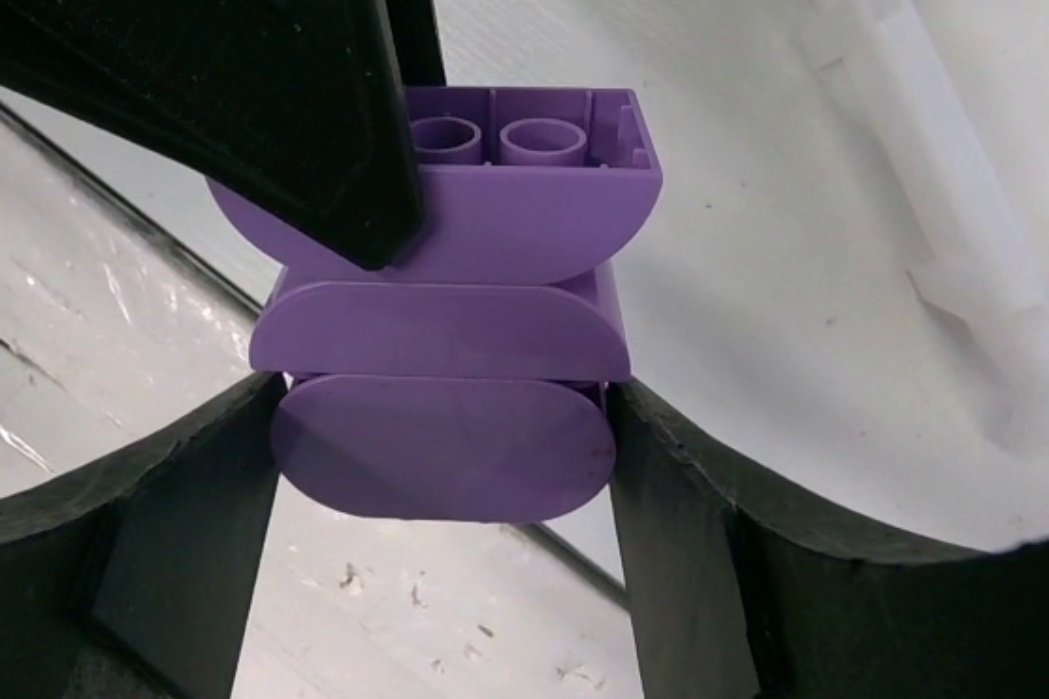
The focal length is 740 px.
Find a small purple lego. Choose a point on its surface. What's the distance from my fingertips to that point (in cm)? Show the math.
Where the fingertips would meet: at (443, 389), depth ≈ 14.9 cm
Small purple lego: at (452, 368), depth ≈ 12.1 cm
Forward = object depth - fingertip depth = 12.1 - 14.9 = -2.8 cm
Right of the fingertips ≈ 0.3 cm
Down from the fingertips ≈ -0.7 cm
Distance = sqrt(forward^2 + right^2 + down^2) = sqrt((-2.8)^2 + 0.3^2 + (-0.7)^2) = 2.9 cm
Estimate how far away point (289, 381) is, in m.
0.145
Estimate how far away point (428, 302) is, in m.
0.115
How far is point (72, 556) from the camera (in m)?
0.070
